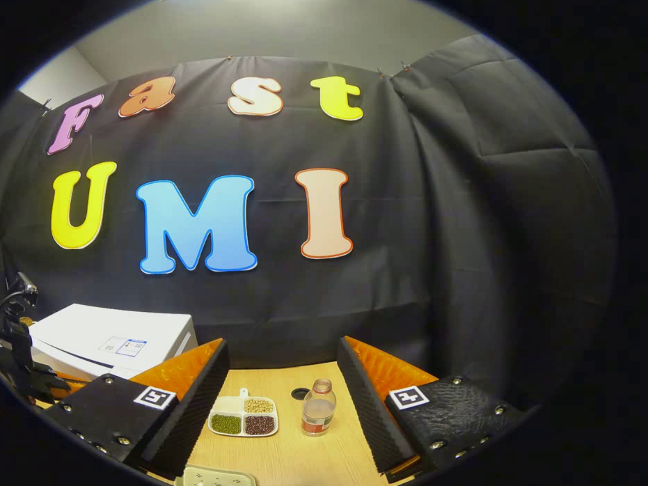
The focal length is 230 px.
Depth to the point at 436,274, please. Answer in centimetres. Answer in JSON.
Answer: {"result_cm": 71.5}
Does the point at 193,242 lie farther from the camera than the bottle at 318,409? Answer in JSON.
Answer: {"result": true}
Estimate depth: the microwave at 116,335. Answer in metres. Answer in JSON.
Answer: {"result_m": 0.258}
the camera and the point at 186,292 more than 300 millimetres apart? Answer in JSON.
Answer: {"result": true}
